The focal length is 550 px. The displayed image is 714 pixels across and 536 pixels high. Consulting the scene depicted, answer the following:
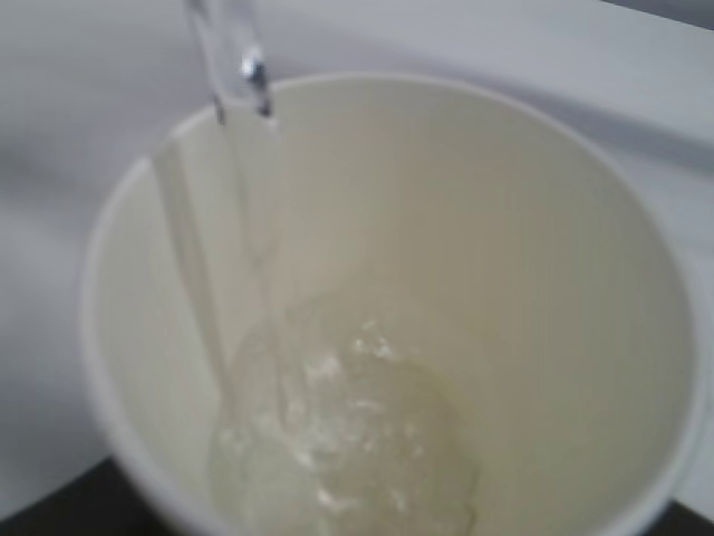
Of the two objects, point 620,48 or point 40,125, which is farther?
point 620,48

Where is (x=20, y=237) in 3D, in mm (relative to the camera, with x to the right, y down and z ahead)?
(-153, -6, 252)

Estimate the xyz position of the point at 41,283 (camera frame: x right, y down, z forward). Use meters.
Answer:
(-0.134, 0.014, 0.236)

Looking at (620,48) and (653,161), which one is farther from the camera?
(620,48)

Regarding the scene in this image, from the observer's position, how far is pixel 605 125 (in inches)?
15.63

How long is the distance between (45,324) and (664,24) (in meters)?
0.62

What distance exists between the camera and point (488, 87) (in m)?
0.42

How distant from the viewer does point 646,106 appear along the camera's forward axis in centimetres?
42.6

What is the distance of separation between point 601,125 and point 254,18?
0.940 ft

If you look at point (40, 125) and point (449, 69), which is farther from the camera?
point (449, 69)

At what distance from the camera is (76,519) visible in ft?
0.22

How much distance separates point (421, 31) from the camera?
0.48 meters

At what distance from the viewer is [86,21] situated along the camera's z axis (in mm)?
415

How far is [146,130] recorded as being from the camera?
0.33 m

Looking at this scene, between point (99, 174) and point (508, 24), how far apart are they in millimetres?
394

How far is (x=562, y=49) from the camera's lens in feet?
1.60

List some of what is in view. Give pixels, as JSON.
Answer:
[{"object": "cup", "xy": [537, 222]}, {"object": "stream", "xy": [229, 67]}]

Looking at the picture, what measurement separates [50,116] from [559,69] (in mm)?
378
